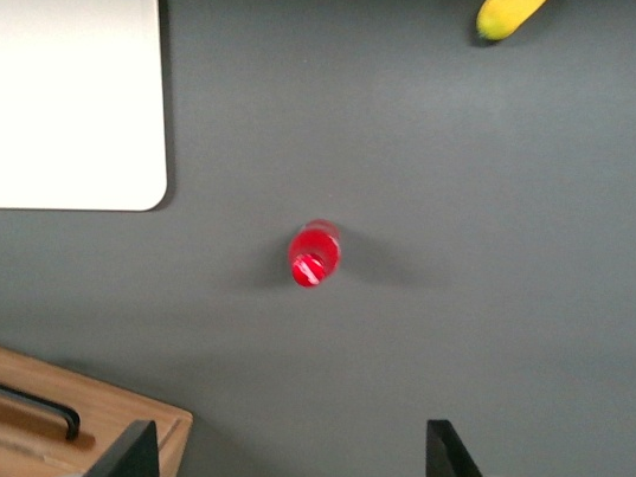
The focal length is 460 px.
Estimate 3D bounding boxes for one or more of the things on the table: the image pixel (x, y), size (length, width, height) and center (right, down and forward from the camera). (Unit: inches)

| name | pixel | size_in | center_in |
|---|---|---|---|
| red bottle | [315, 251] | [1.8, 1.7, 6.6] | [0.0, 0.2, 18.5] |

